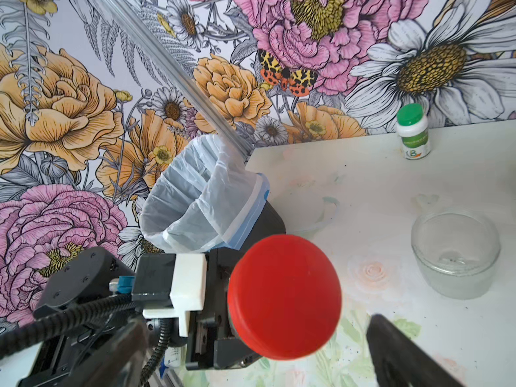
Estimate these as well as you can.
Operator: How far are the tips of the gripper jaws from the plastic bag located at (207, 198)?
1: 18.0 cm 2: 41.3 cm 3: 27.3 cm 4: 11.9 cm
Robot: 3: 27.3 cm
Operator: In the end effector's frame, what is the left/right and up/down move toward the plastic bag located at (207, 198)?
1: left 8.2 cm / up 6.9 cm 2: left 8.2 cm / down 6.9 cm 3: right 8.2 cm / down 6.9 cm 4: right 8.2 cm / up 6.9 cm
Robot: 2: left 8.2 cm / down 6.9 cm
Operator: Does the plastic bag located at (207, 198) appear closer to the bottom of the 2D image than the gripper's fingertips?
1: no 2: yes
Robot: 1: no
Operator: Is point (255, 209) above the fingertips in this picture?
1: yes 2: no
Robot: 1: yes
